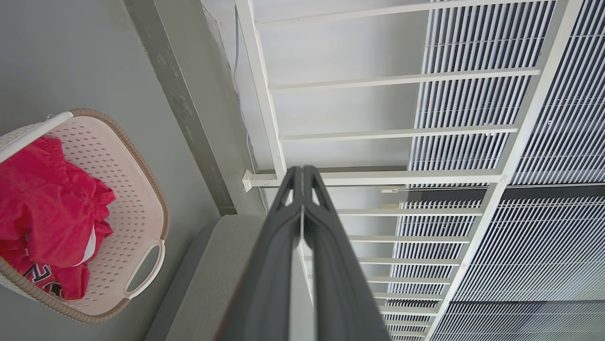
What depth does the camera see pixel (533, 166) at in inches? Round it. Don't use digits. thirty-eight inches
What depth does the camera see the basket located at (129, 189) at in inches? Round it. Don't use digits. eighteen inches
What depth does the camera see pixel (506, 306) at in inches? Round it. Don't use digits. fifty-eight inches
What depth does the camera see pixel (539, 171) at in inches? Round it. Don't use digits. thirty-nine inches
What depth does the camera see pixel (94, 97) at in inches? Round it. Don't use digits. eighteen inches
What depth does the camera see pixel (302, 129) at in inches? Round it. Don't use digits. thirty-nine inches
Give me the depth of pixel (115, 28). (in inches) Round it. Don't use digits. twenty inches
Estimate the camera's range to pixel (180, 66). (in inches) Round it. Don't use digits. twenty-five inches
